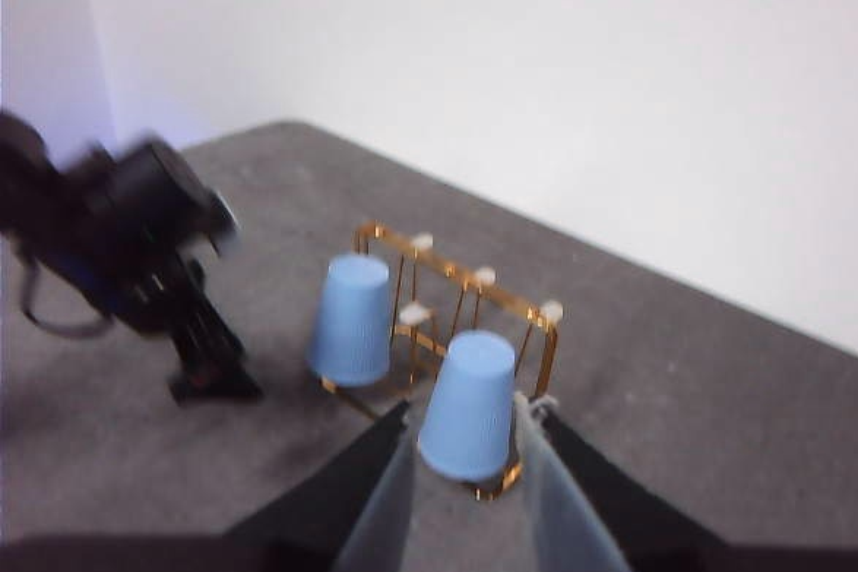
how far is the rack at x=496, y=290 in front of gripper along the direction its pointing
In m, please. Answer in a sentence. For the fingertips to be even with the rack at x=496, y=290, the arm must advance 0.423 meters.
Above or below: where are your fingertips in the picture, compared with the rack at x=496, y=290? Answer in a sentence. The fingertips appear below the rack at x=496, y=290 in the picture.
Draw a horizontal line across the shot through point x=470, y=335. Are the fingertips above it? No.
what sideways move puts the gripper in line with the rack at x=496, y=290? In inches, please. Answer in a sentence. The arm's lateral step to align the jaws with the rack at x=496, y=290 is 0.6 inches to the right.
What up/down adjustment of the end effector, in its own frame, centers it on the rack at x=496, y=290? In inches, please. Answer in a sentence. The up/down offset of the rack at x=496, y=290 from the tool axis, in the end effector's frame, is 5.3 inches down.
